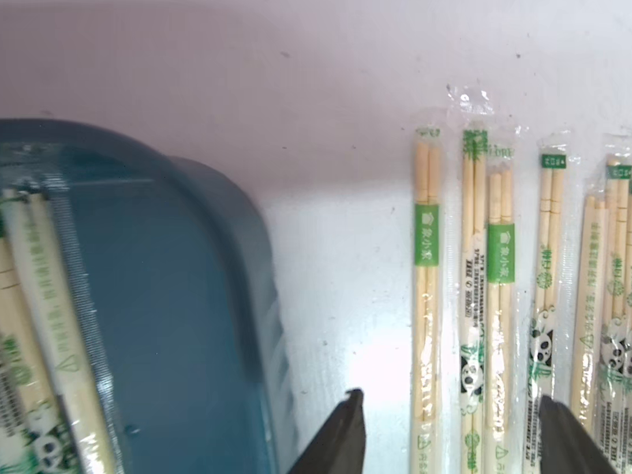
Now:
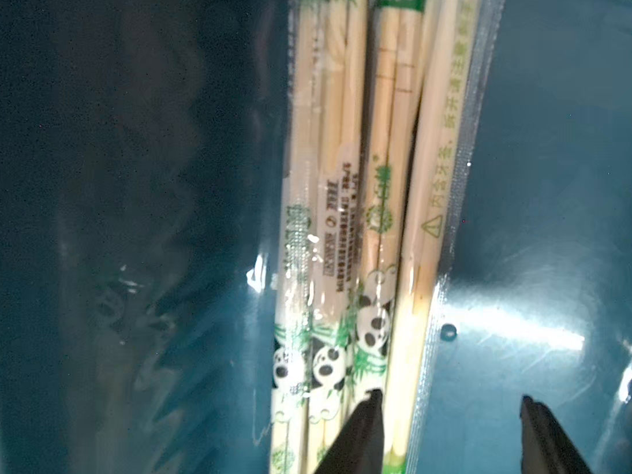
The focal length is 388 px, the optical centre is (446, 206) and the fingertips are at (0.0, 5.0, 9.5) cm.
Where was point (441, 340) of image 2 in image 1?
[128, 437]
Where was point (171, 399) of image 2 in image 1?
out of view
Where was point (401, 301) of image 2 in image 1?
[73, 422]
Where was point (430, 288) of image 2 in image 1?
[95, 405]
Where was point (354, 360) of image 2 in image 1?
out of view
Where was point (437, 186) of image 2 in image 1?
[58, 337]
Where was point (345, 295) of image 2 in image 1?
[19, 436]
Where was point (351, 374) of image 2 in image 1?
out of view
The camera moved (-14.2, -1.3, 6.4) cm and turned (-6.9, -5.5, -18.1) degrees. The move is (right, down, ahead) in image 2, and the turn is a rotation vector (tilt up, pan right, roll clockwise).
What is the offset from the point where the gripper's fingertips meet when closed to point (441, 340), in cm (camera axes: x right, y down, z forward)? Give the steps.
In image 1: (128, 437)
Lens distortion: small
Without the rotation = (128, 437) rotated by (6.9, 5.5, 18.1) degrees = (156, 275)
Shift in x = 156 − 441 = -285 px
Pixels from centre = 156 − 446 = -290 px
Depth = (focal length × move right − pixels from centre × move ahead) / shift = (388 × (-14.2) − (-290) × 6.4) / (-285) = (-5509.6 − (-1856)) / (-285) = -3653.6 / (-285) = 12.8 cm
Right of the camera ≈ -0.2 cm
Down from the camera ≈ 4.1 cm
Offset = (right, down, depth) − fingertips = (-0.2, 4.1, 12.8) − (0.0, 5.0, 9.5) = (-0.2, -0.9, 3.3) cm
Between the fingers? no
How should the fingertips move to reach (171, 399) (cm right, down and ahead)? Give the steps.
In image 1: out of view, so can't triangulate
Depth by eye ≈ 10.9 cm
Right of the camera ≈ -7.8 cm
Down from the camera ≈ 5.1 cm
Offset = (right, down, depth) − fingertips = (-7.8, 5.1, 10.9) − (0.0, 5.0, 9.5) = (-7.8, 0.1, 1.4) cm
Between the fingers? no
